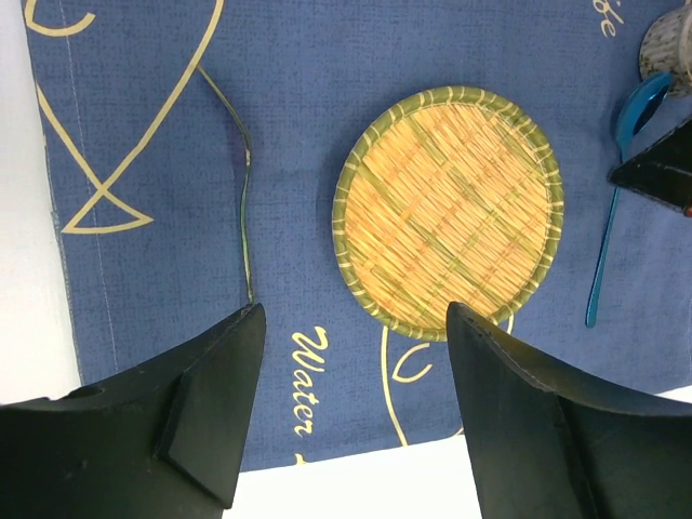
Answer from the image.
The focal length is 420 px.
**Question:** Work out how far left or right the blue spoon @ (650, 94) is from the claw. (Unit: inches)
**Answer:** right: 8.8 inches

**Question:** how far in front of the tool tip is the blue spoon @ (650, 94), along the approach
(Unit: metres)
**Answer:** 0.221 metres

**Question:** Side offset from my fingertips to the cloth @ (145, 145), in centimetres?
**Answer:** left: 12.8 centimetres

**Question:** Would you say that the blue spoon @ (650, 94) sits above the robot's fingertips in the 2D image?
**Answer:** yes

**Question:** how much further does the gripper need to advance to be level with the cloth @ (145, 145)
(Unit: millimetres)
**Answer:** 136 millimetres

